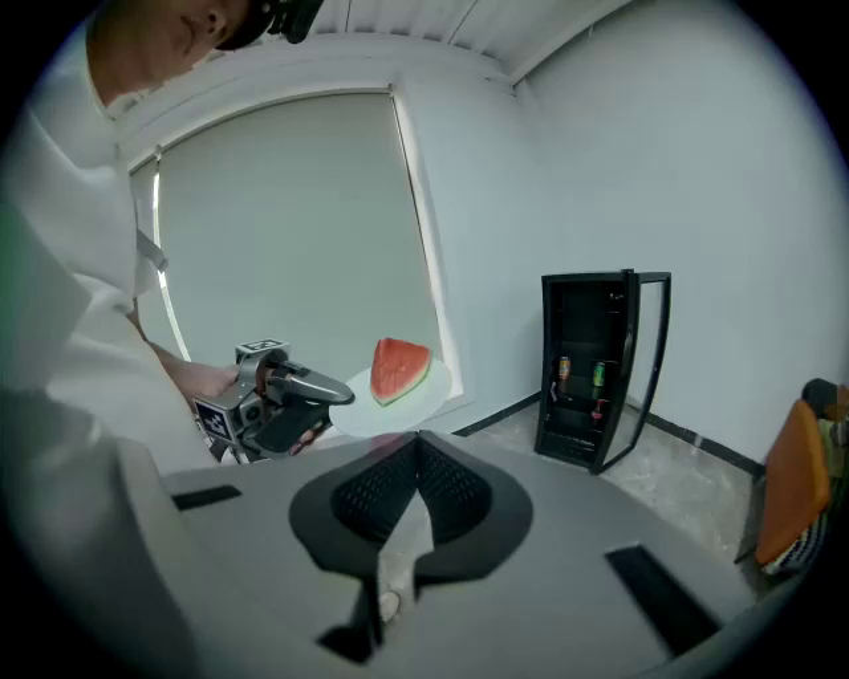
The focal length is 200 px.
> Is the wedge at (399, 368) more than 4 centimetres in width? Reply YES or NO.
YES
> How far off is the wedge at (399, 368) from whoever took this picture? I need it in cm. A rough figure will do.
Somewhere near 23 centimetres.
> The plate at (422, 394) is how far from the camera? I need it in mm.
Estimated at 213 millimetres.
